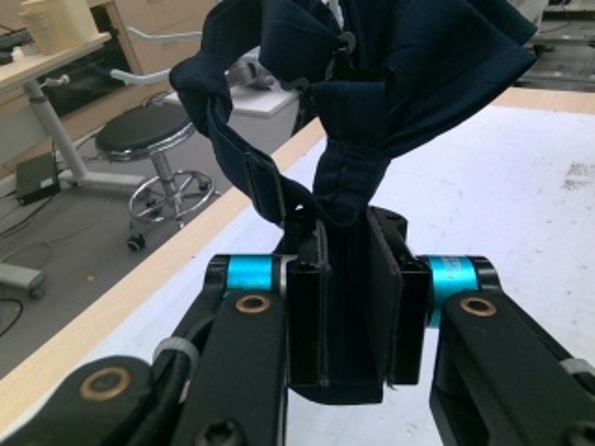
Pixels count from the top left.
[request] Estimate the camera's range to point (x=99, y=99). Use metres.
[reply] 2.49
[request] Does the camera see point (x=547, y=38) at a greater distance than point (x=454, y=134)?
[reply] yes
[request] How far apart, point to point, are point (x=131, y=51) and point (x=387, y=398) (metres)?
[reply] 2.79
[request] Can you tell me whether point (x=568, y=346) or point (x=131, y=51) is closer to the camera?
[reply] point (x=568, y=346)
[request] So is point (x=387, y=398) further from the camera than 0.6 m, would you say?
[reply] no
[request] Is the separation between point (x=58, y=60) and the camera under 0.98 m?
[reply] no
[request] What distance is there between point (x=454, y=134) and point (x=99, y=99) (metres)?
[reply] 2.54
